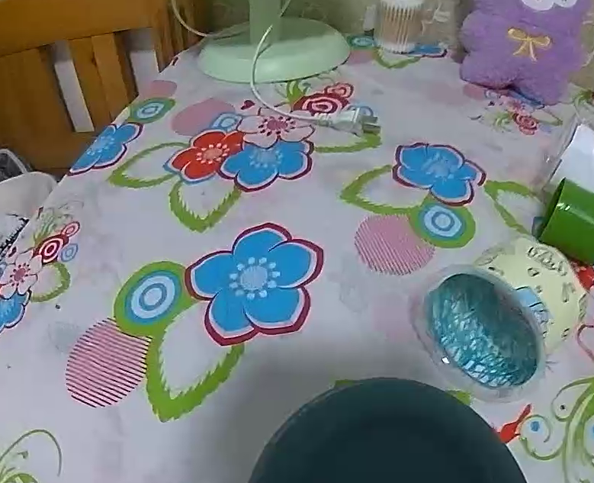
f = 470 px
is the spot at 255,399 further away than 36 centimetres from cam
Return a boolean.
False
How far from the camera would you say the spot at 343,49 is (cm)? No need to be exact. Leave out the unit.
52
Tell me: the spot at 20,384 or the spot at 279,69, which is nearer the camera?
spot at 20,384
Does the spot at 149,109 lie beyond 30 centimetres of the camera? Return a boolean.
True
